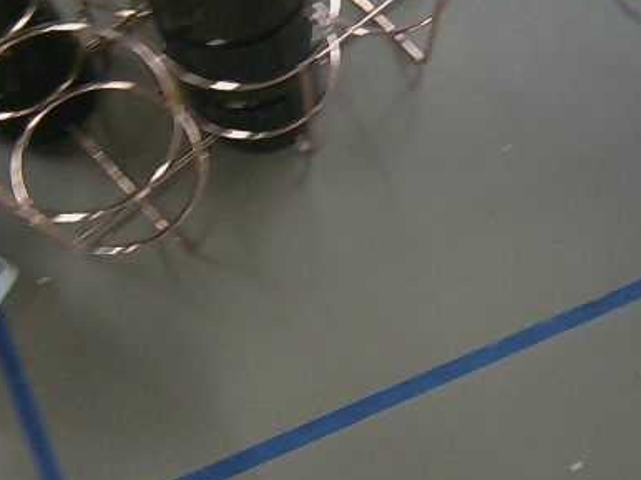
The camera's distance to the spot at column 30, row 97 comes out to 40.4 cm.
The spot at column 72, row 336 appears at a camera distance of 39.7 cm.
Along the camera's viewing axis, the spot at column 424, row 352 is 40.1 cm out.
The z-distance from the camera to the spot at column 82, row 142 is 43.6 cm.
